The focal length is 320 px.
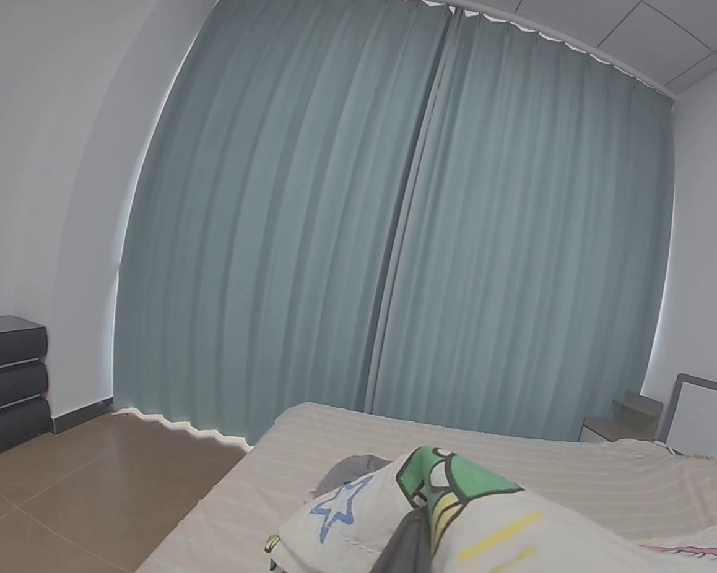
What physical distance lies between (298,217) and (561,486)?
1685 mm

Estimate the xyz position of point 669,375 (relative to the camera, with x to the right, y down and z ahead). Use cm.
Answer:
(179.0, 45.4, 125.5)

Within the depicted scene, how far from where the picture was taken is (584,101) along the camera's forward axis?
5.288ft

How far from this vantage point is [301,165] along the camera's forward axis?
1733mm

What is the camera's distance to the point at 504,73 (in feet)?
5.489

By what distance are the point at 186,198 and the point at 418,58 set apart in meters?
1.529

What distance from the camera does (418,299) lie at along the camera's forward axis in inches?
63.76

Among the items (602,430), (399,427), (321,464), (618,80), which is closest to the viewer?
(321,464)

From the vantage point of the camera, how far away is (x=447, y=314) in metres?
1.598

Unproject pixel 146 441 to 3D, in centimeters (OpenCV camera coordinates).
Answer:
(-121.7, 78.1, 153.3)

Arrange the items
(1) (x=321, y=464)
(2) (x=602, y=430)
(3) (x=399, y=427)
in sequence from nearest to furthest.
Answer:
1. (1) (x=321, y=464)
2. (3) (x=399, y=427)
3. (2) (x=602, y=430)

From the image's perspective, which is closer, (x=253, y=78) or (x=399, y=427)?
(x=399, y=427)

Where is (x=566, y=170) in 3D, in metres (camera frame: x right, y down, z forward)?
(1.158, -0.729, 1.587)

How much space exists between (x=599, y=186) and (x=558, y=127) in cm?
43.1

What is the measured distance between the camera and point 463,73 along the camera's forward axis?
5.550 feet

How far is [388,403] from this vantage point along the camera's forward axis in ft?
5.250

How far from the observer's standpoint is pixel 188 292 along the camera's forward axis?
177.4cm

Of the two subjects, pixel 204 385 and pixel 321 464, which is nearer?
pixel 321 464

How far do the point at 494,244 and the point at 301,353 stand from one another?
1.164 metres

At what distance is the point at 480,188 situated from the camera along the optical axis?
5.341 ft

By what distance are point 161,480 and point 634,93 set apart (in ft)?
11.800

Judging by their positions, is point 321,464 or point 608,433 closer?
point 321,464

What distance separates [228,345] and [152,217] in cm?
89.8
